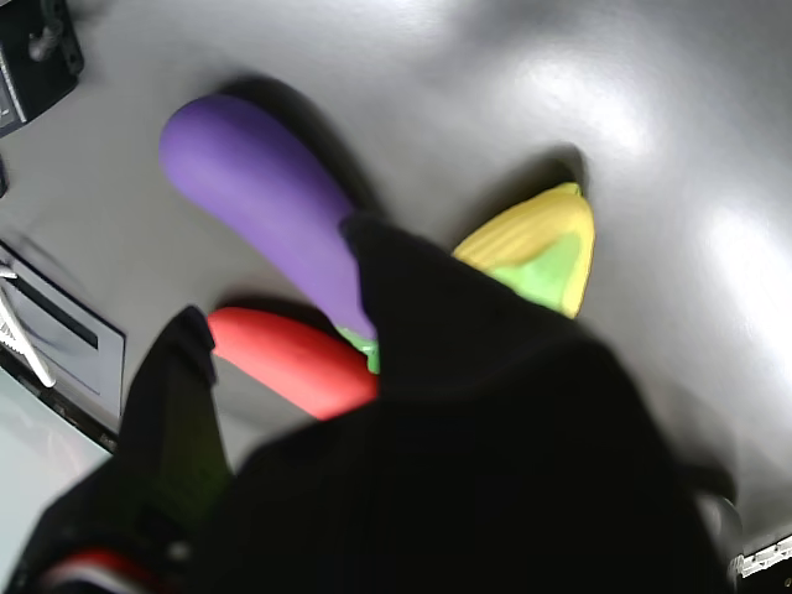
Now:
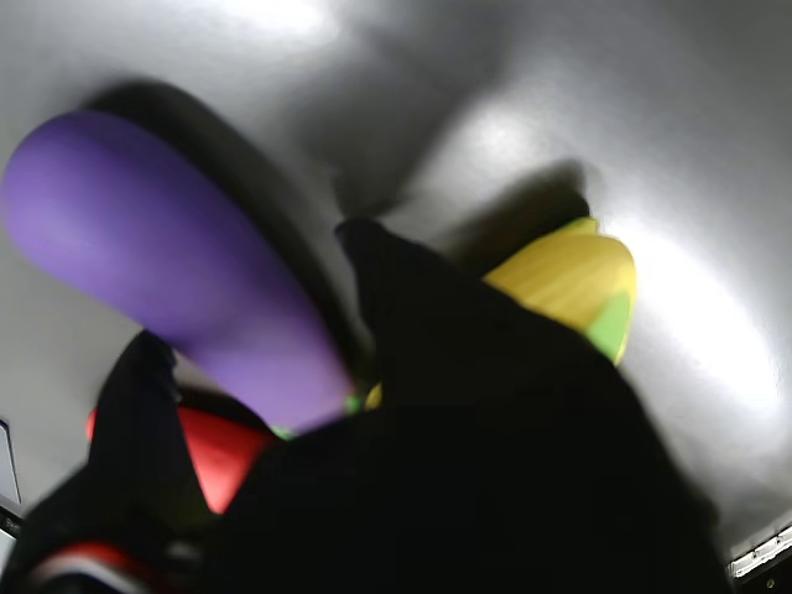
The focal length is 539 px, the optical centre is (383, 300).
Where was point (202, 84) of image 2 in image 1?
[304, 81]
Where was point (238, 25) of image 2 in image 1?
[326, 43]
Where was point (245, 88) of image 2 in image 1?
[333, 85]
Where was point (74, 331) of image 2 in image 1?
[201, 252]
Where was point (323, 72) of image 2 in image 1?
[383, 77]
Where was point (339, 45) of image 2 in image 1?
[393, 59]
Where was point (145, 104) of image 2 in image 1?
[265, 91]
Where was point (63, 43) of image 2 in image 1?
[204, 46]
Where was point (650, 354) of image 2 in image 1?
[645, 305]
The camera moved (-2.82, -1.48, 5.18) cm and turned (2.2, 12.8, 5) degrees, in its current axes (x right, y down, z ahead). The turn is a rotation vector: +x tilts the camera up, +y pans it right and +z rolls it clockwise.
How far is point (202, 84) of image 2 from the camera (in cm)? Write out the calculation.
In image 1: (304, 81)
Lens distortion: too large to triangulate
Estimated depth: about 10.5 cm
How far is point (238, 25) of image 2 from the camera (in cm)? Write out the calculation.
In image 1: (326, 43)
Lens distortion: too large to triangulate
Estimated depth: about 9.6 cm
